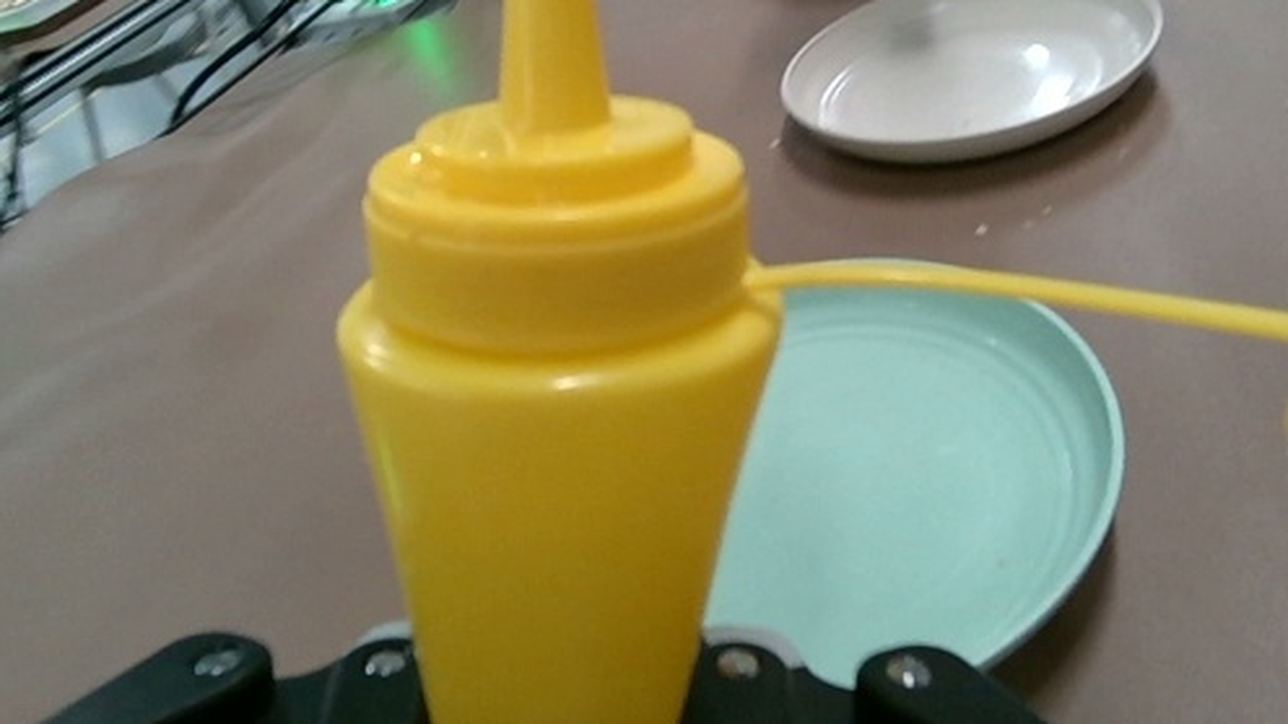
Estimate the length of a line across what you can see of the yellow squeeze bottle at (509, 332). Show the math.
True span ≈ 3.9 cm
Opposite edges: (352, 300), (762, 384)
Span in pixels = √((762 - 352)² + (384 - 300)²) = 419 px
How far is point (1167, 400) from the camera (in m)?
0.336
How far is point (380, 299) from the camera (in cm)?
9.1
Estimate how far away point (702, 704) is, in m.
0.110
